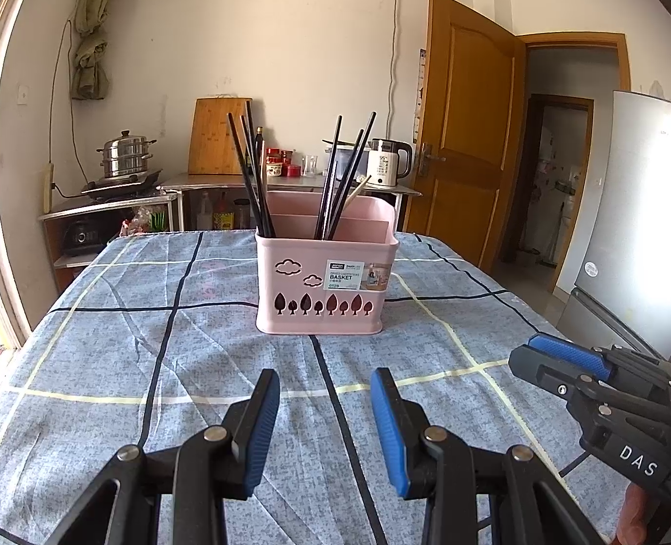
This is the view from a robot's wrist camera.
I need the actual distance from point <492, 327> to point <413, 209>, not the on-screen one.
A) 582 mm B) 1270 mm C) 122 mm D) 267 mm
Answer: B) 1270 mm
Is point <305, 514> less than 80 mm from the camera?
A) Yes B) No
Answer: B) No
What's the z-distance of point <413, 209> from the camera?
A) 974 mm B) 1555 mm C) 2483 mm
Answer: B) 1555 mm
Can you tell if point <529, 228> is closer to the camera than point <397, 539>?
A) No B) Yes
Answer: A) No
Give me the range from the camera to point <310, 384>.
A) 148 mm B) 255 mm
Answer: B) 255 mm
Tell me how far it is between point <310, 384> and point <529, 228>.
A) 3756 mm B) 1861 mm C) 922 mm
Answer: A) 3756 mm
